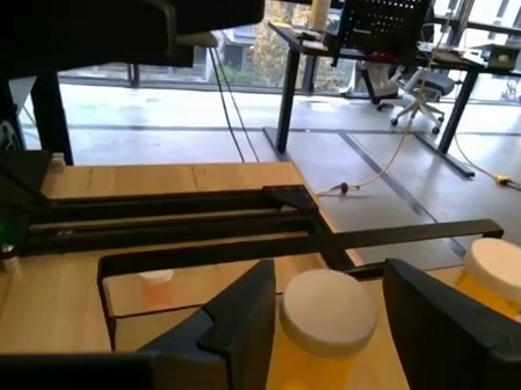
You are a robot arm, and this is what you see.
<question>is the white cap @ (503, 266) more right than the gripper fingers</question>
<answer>yep</answer>
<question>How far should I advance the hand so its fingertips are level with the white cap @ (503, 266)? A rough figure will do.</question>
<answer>Still 17 millimeters.</answer>
